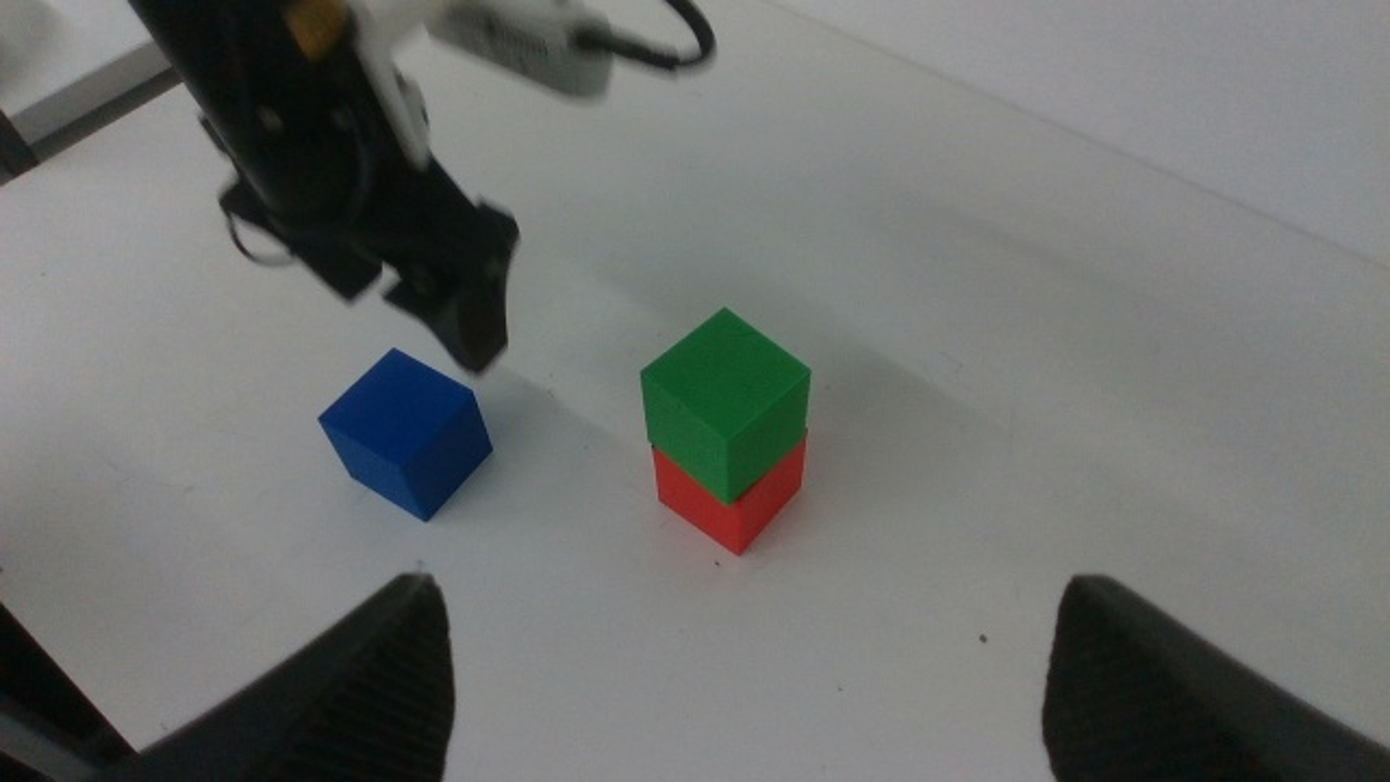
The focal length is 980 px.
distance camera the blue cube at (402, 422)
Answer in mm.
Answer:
Roughly 443 mm.
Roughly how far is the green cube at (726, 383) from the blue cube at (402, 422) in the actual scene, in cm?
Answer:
Roughly 15.4 cm.
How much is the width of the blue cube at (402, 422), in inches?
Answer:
I'd put it at 2.7 in.
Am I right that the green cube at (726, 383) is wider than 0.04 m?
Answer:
yes
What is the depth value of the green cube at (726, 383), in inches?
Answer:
It's roughly 15.3 in from the lens.
